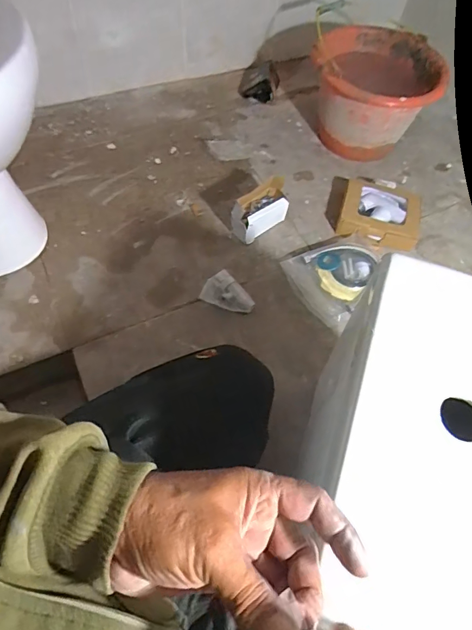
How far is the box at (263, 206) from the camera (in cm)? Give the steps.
Edges: (231, 232), (284, 195)
Actual span ≈ 13.1 cm
Span in pixels = √((284 - 231)² + (232 - 195)²) = 65 px
Focal length ≈ 440 px
Distance from the camera = focal length · actual span / span in pixels = 440 · 13.1 / 65 = 88.7 cm
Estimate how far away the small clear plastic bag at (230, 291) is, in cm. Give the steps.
Edges: (205, 282), (254, 306)
Actual span ≈ 10.0 cm
Span in pixels = √((254 - 205)² + (306 - 282)²) = 55 px
Distance from the camera = focal length · actual span / span in pixels = 440 · 10.0 / 55 = 80.0 cm
